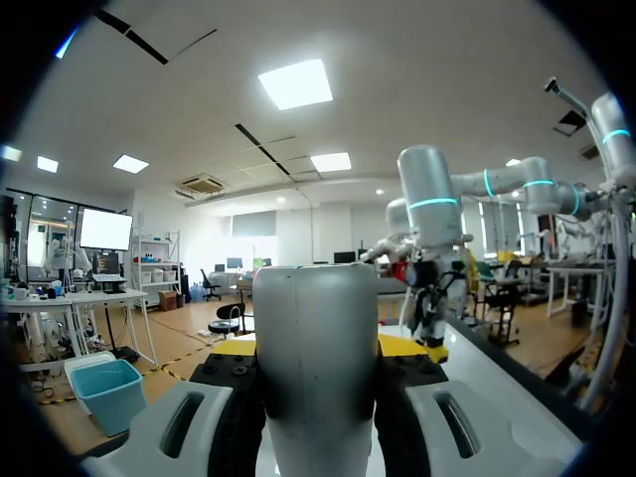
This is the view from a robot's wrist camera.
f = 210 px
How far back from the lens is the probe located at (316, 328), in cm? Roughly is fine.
Roughly 7 cm.
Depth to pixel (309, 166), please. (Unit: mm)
3509 mm or so.
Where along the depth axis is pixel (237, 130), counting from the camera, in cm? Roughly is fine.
Somewhere near 222 cm.
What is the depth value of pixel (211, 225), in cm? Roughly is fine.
Its depth is about 530 cm.
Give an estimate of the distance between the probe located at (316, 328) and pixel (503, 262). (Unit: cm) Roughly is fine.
I get 482 cm.
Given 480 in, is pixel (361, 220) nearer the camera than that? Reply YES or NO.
YES
